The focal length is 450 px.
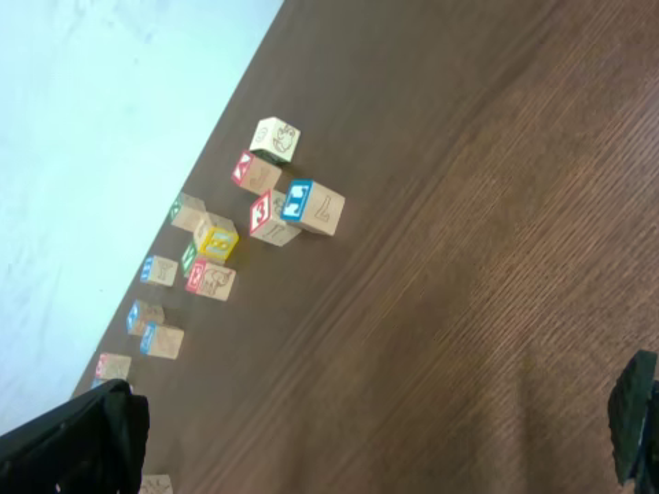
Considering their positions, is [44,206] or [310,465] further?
[44,206]

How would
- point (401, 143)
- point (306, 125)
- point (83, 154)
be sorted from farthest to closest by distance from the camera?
point (83, 154)
point (306, 125)
point (401, 143)

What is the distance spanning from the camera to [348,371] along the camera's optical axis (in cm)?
26.8

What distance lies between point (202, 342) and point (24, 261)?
34.1 centimetres

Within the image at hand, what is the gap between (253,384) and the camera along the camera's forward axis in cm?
34.4

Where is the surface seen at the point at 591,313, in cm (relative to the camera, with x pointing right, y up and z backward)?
(10.5, -2.7, -17.1)

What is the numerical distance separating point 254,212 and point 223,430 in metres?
0.175

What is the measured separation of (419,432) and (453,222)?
0.360 feet

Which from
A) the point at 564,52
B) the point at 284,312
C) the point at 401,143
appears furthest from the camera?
the point at 284,312

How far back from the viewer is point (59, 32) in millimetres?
496

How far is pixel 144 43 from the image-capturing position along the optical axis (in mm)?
530

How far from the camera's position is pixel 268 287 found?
37.1cm

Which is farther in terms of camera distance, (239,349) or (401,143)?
(239,349)

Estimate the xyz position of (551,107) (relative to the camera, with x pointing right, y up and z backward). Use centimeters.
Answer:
(11.0, 6.9, -21.4)

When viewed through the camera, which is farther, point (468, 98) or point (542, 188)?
point (468, 98)

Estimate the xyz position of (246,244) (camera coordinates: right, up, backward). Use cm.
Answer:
(-7.7, 0.2, -42.6)

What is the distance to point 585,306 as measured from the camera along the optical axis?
174 millimetres

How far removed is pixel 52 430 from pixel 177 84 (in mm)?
567

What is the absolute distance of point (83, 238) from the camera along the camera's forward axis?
0.624 meters

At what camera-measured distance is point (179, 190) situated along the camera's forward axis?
2.100 feet

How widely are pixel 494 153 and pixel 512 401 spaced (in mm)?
126

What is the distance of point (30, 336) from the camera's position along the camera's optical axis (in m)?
0.673

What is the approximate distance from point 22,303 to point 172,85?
37.1cm
